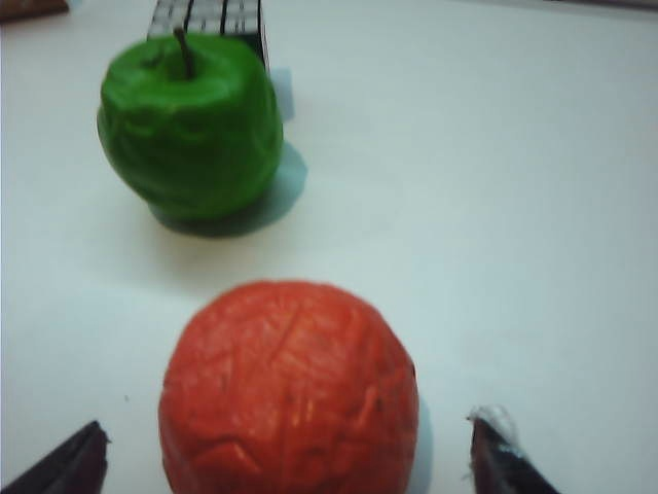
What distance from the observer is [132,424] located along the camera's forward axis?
0.17 metres

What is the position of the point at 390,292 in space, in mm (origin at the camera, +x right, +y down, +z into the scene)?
(24, 21, 204)

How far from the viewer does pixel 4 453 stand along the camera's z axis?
0.16 metres

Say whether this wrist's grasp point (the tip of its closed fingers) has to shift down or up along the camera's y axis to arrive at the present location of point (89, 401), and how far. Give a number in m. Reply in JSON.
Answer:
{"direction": "down", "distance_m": 0.021}

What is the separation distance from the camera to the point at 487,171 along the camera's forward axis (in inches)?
9.99

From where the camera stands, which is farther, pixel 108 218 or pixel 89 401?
pixel 108 218

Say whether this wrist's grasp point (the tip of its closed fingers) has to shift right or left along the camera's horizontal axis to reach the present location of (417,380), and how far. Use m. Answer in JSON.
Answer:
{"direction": "right", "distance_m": 0.041}

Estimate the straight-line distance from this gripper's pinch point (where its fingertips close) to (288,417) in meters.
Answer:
0.006

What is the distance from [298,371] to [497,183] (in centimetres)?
17.9

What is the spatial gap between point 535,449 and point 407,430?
71 millimetres

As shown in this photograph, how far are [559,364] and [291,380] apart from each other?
4.89 inches

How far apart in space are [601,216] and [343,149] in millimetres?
137

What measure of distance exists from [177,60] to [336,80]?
0.450 feet

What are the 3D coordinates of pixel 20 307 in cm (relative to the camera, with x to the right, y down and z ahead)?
(-13.6, 2.7, 20.2)

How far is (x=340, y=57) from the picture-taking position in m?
0.33

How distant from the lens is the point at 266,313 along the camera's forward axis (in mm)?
120

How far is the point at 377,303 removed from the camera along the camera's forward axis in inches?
7.91

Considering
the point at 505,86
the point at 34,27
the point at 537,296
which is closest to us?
the point at 537,296

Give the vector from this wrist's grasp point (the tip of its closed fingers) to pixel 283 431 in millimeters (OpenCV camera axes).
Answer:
(-2, 3, 4)

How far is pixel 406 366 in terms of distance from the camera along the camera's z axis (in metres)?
0.13

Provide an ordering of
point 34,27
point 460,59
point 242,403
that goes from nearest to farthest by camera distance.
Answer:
1. point 242,403
2. point 460,59
3. point 34,27

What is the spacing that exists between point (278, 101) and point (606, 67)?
0.729 feet

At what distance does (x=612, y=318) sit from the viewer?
0.20m

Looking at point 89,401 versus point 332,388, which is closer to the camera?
point 332,388

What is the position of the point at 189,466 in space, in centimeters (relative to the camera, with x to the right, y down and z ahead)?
(-3.2, 4.9, 10.5)

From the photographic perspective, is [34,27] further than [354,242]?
Yes

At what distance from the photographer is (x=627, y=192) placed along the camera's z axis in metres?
0.24
